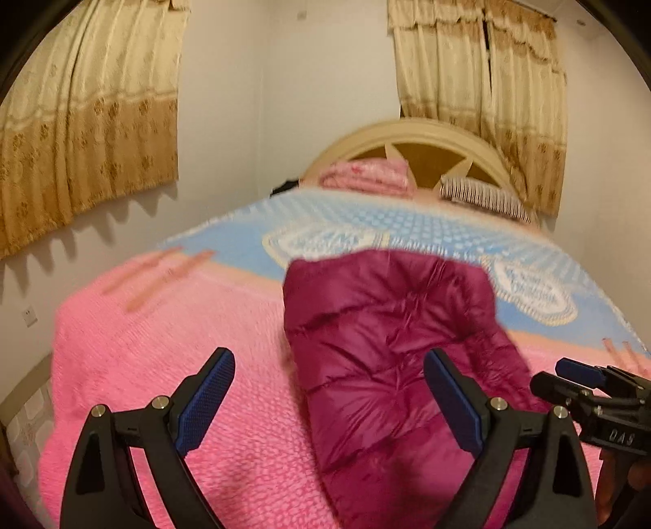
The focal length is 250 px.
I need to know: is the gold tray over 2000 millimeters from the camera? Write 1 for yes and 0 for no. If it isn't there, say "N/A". N/A
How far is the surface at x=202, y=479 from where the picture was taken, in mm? 143
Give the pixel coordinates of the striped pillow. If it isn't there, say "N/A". x=484, y=197
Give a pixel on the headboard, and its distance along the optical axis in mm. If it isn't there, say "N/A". x=423, y=142, 1496 millimeters
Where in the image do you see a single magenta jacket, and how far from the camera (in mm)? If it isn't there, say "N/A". x=390, y=346, 197 millimeters
